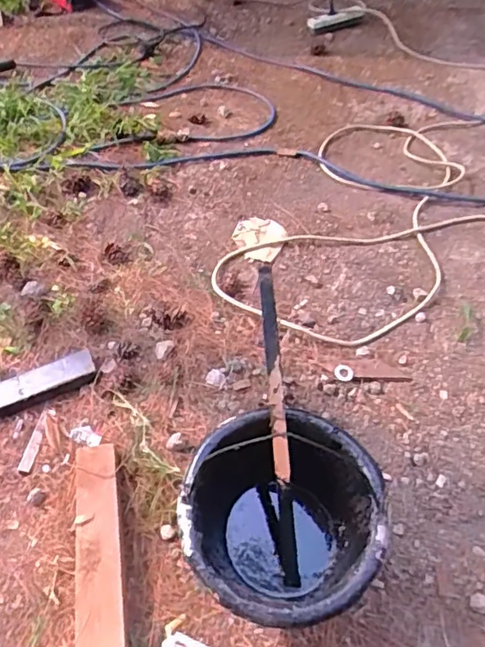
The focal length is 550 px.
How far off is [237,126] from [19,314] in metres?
0.84

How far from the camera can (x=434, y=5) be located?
240.4 cm

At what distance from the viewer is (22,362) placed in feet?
3.30

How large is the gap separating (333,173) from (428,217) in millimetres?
261

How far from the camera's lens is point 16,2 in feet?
6.22

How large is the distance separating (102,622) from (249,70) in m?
1.58

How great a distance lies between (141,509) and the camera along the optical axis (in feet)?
2.73

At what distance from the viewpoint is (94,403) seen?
3.101 feet

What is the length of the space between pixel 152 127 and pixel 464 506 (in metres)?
1.16

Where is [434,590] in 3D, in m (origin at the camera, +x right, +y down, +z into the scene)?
(0.264, 0.367, 0.783)

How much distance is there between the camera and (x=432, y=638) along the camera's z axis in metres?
0.75

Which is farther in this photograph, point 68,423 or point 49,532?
point 68,423

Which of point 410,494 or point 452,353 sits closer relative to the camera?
point 410,494

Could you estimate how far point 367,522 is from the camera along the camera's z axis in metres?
0.68

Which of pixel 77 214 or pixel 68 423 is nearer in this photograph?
pixel 68 423

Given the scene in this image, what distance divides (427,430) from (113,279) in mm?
665

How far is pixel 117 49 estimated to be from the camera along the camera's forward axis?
65.86 inches

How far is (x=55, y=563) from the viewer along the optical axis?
31.62 inches

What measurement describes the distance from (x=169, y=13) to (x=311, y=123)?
785 millimetres

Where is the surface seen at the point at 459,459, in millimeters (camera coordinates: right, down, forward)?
(348, 218, 906)

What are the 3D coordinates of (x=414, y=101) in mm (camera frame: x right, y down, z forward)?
(514, -664, 1626)

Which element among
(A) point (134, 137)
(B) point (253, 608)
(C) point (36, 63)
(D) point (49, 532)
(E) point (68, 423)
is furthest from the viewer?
(C) point (36, 63)

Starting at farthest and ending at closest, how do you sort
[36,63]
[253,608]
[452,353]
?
[36,63], [452,353], [253,608]
